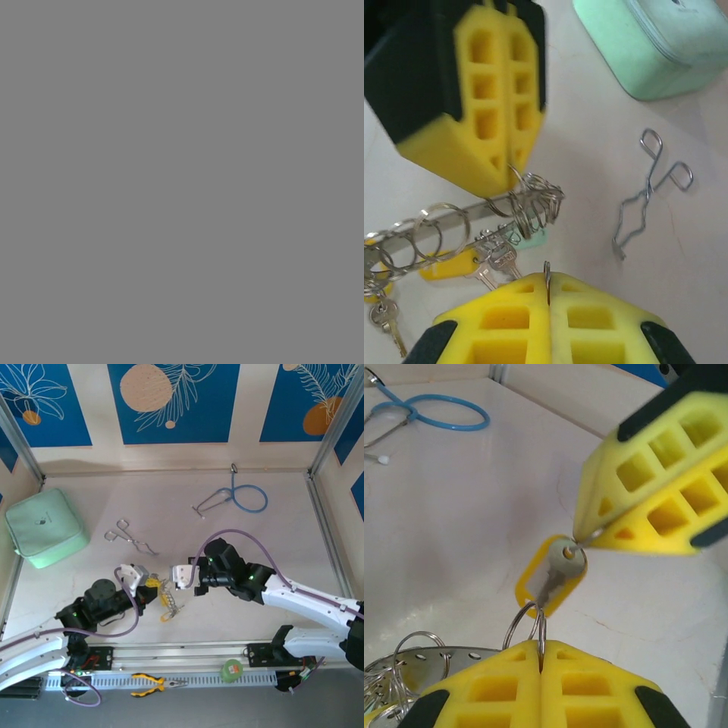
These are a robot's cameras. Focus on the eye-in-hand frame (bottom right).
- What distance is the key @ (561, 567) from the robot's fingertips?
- 3.2 cm
